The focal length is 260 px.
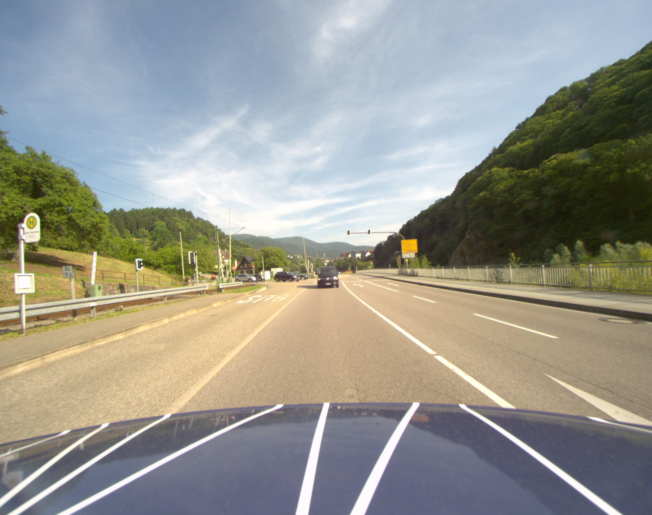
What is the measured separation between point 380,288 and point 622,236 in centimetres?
7712

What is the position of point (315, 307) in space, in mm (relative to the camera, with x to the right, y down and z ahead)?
(-476, 2290, 11839)

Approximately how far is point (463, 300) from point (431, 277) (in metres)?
16.4

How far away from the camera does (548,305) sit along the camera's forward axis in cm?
969

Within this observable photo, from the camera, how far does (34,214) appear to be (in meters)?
20.6

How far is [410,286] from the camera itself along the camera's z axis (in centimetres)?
2288

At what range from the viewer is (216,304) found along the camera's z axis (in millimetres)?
12957

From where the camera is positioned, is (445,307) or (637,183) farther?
(637,183)

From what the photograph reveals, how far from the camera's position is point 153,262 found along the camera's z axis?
71361 mm

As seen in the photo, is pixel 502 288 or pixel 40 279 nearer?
pixel 502 288

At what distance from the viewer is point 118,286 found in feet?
68.1

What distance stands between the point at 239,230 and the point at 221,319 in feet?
82.7

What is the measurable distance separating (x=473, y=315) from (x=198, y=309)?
10.9 meters

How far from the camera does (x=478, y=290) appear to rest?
1548 cm

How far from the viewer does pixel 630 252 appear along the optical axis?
45259mm

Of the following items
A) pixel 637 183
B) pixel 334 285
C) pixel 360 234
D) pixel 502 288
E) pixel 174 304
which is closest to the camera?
pixel 174 304

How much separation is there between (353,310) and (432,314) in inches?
120

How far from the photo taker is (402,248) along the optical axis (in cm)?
3848

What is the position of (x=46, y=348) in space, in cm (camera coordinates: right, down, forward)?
(-625, 204, 584)

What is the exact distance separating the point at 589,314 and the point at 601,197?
275ft

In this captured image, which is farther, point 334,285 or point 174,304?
point 334,285

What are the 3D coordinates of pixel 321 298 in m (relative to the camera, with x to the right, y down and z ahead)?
(-0.24, 2.45, 15.56)

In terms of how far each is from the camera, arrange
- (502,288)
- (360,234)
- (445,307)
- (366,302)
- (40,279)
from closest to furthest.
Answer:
1. (445,307)
2. (366,302)
3. (502,288)
4. (40,279)
5. (360,234)
